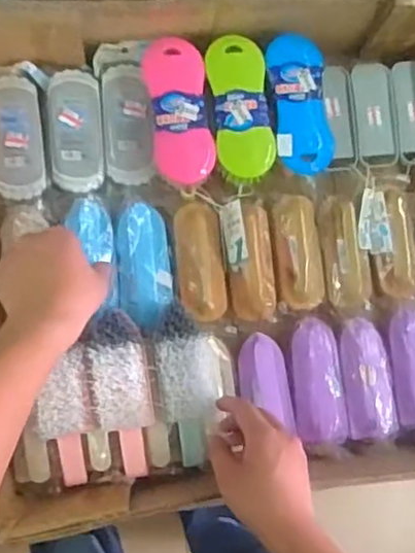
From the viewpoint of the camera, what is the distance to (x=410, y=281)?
2.350 feet

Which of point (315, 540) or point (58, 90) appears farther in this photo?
point (58, 90)

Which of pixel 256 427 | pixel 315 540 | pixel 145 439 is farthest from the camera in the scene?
pixel 145 439

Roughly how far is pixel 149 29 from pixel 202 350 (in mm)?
333

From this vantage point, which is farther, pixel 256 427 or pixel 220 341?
pixel 220 341

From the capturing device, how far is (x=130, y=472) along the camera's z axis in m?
0.64

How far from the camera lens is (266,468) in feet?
1.81

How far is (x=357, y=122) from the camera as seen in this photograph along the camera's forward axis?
74.4 cm

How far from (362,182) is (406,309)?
0.15m

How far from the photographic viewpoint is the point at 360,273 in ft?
2.33

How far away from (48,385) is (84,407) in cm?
4.0

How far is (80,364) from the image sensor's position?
2.077ft

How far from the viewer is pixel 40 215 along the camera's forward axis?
67.8 centimetres

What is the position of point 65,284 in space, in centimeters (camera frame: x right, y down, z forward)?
(-12.0, 0.8, 54.8)

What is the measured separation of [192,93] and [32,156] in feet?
0.60

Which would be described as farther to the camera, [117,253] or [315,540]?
[117,253]

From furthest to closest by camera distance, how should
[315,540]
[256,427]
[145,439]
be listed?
1. [145,439]
2. [256,427]
3. [315,540]

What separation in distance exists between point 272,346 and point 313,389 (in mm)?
65

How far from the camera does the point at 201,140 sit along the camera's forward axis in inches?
27.10

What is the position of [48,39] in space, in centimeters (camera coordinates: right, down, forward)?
(-15.5, -23.2, 65.8)

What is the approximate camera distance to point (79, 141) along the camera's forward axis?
0.71m

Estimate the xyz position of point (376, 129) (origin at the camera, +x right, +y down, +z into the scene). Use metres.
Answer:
(0.198, -0.171, 0.744)

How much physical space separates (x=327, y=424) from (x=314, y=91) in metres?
0.36
